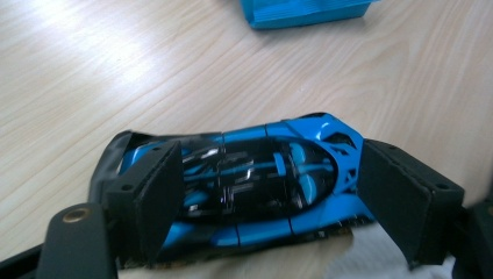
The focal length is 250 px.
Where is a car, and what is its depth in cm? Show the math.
Location: (269, 173)
Edges: (238, 129), (250, 250)
Apparent span = √((250 − 238)² + (250 − 129)²) = 122 px
True span ≈ 6.3 cm
Depth = focal length × true span ÷ apparent span = 250 × 6.3 ÷ 122 = 12.9 cm
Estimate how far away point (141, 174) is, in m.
0.071
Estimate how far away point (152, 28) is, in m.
0.235
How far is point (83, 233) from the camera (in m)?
0.054
